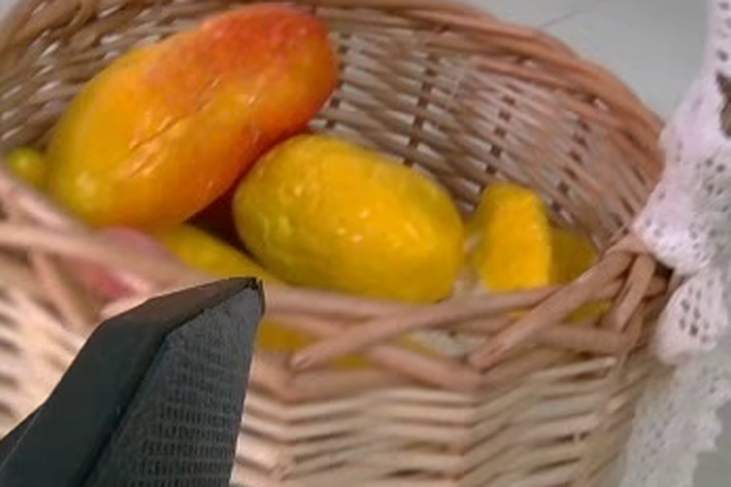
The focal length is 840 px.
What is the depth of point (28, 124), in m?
0.23
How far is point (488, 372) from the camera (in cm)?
15.1
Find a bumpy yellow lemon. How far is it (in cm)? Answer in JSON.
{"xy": [351, 215], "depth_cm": 23.2}
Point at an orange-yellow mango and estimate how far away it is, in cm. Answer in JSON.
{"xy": [192, 112], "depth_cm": 22.5}
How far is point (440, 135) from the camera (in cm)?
30.2
